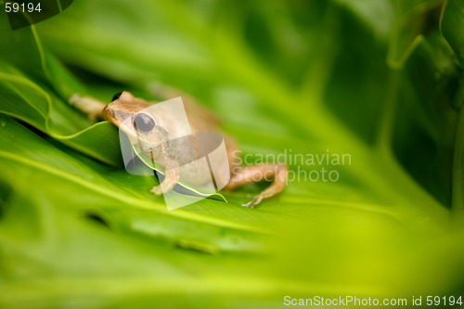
depth from camera for the tan frog at [177, 153]
[centimeters] No need to be exact.
The tan frog at [177, 153] lies at roughly 6 cm from the camera.
How far is point [96, 147] from where the picture was taken? [centimeters] No need to be exact.
From where the picture was taken, point [96, 147] is about 5 cm away.
Between the tan frog at [177, 153] and point [181, 243], what's the distance? [centimeters] No need to be exact.
The actual distance between the tan frog at [177, 153] and point [181, 243] is close to 2 cm.
Please compute the straight-line distance between point [96, 147] and point [256, 180]. [centimeters] No need to be exact.
The distance from point [96, 147] to point [256, 180] is 3 cm.
How much distance separates the camera from point [181, 243]? [centimeters] No need to be exact.
The camera is separated from point [181, 243] by 5 cm.
Please tell me the depth of point [256, 180] as seen from the camera. [centimeters] No need to be exact.
From the lens, point [256, 180] is about 7 cm away.
